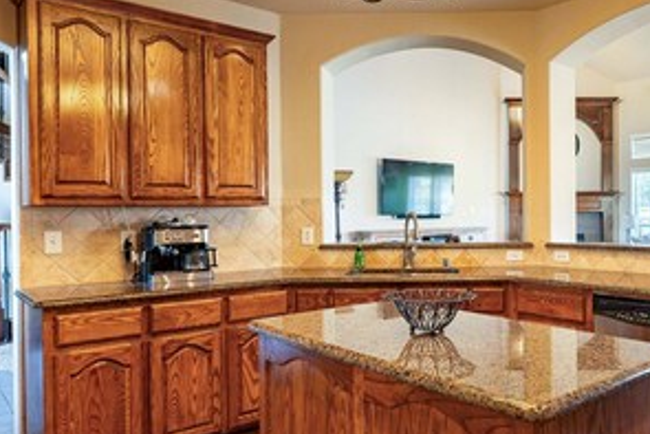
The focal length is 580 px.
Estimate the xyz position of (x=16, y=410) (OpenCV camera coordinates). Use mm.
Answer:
(-1540, 1020, 3544)

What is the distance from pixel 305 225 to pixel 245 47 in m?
1.25

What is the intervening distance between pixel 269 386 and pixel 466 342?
28.4 inches

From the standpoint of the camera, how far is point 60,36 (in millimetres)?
3248

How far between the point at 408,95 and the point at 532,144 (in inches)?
156

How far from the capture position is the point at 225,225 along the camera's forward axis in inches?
160

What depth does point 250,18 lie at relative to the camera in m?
4.17

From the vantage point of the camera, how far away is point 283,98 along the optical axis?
4252 millimetres

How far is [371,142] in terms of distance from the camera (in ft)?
24.2

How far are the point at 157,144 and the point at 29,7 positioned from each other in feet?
2.72

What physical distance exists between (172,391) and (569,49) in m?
3.16

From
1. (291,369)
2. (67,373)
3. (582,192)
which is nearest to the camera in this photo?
(291,369)

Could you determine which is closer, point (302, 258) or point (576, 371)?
point (576, 371)

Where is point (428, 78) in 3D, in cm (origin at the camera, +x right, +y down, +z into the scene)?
(146, -190, 777)

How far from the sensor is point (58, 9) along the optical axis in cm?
324

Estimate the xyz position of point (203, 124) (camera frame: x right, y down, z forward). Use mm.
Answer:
(-645, -541, 3641)

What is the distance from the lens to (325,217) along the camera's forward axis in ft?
14.1

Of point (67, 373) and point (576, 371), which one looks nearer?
point (576, 371)

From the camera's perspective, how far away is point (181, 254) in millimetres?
3708

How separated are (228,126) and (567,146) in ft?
7.38

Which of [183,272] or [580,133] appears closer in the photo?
[183,272]

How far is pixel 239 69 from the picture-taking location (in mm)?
3770

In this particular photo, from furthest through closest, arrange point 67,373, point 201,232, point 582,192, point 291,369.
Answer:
point 582,192, point 201,232, point 67,373, point 291,369
